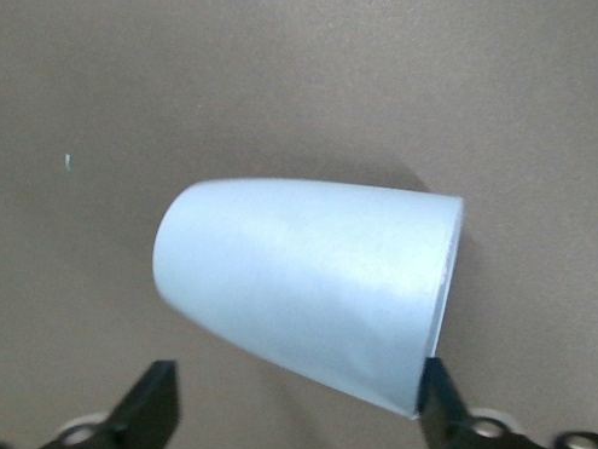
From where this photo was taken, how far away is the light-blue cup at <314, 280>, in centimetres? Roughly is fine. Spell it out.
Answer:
Fourteen centimetres.
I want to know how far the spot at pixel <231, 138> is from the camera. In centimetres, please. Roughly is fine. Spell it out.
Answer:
Twenty-two centimetres.
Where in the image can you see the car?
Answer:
Car not visible.
